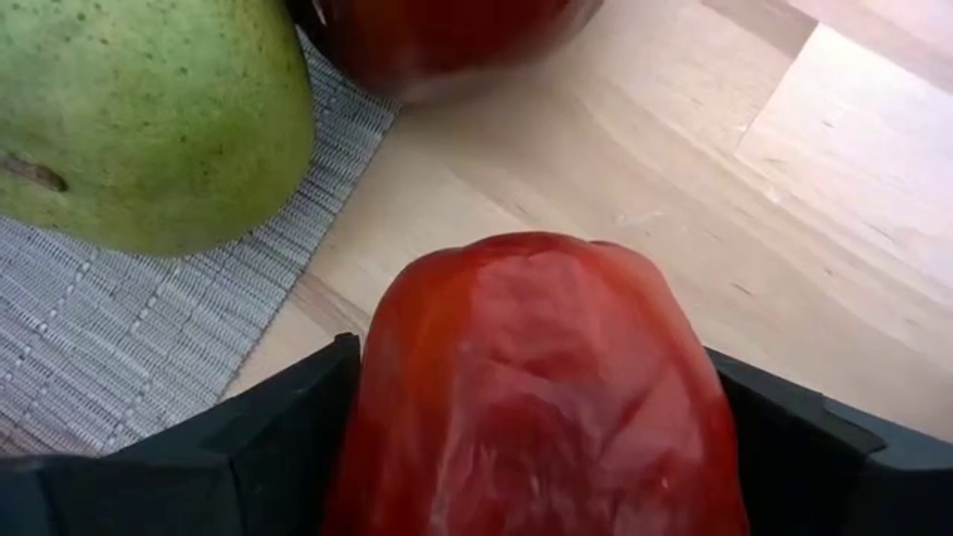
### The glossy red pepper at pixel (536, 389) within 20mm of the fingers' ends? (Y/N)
N

